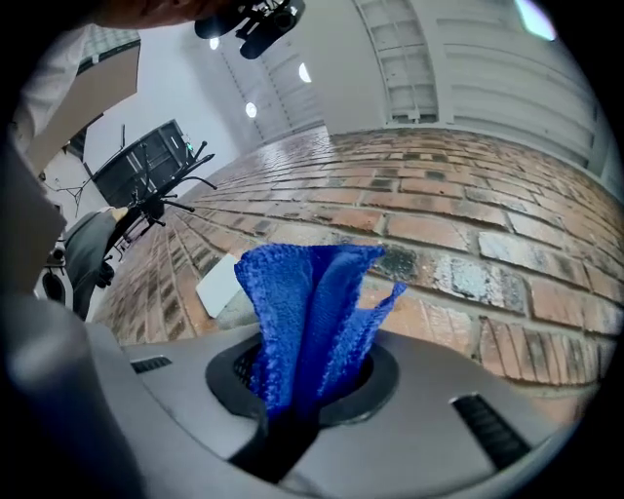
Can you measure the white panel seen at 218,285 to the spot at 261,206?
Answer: 9.4 inches
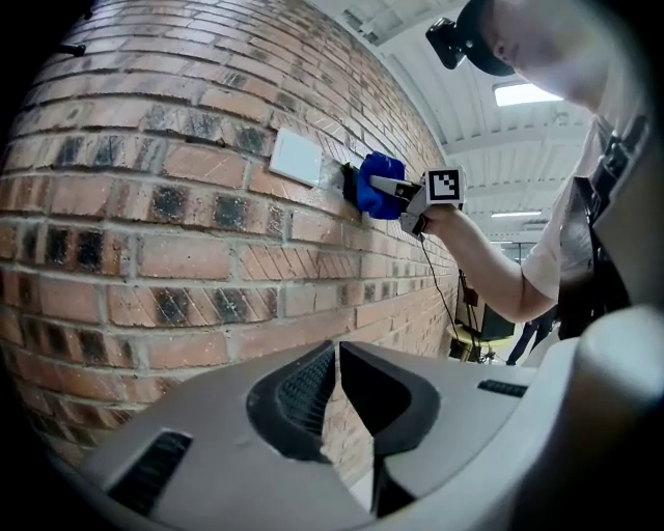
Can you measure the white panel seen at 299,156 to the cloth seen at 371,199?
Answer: 6.6 inches
